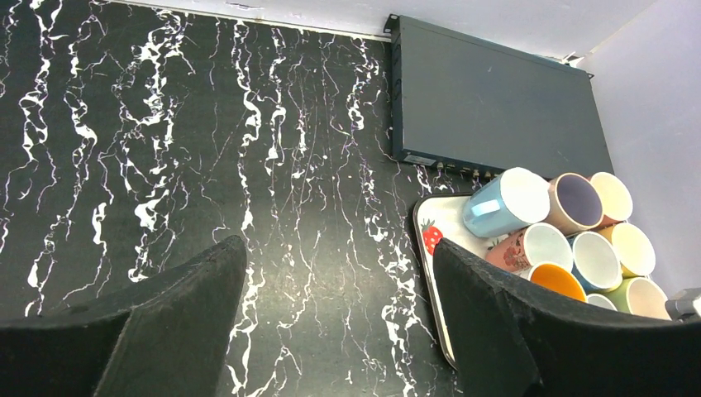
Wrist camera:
Toward which side of the image, left or right, must the mug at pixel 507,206 move to be horizontally centred?
=> left
The mug narrower than 10 cm? True or false?
=> true
From the tray at pixel 436,208, in which camera directions and by how much does the mug at pixel 507,206 lie? Left/right, up/down, forward/back please.
=> right by 7.0 cm, up by 0.5 cm, back by 9.7 cm
